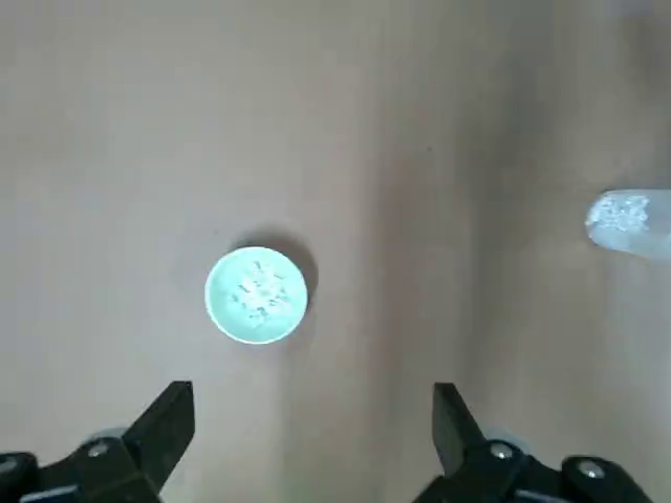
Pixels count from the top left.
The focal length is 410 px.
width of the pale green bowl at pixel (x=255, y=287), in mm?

About 139 mm

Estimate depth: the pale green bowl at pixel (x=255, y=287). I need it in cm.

About 58.3 cm

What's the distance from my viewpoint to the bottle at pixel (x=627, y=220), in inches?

About 21.4 in

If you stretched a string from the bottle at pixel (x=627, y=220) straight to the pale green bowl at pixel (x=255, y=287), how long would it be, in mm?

About 519 mm

